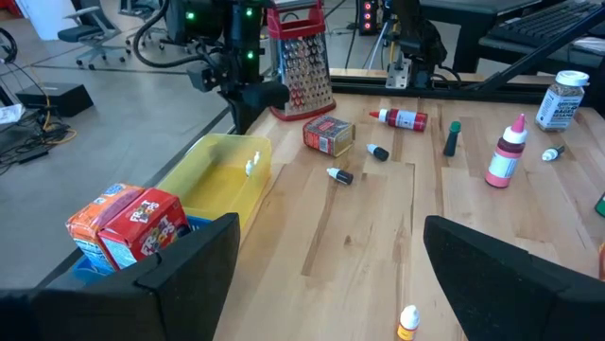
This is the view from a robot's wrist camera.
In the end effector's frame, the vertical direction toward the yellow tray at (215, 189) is down.
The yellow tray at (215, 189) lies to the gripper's left.
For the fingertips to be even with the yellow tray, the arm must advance 33.5 cm.
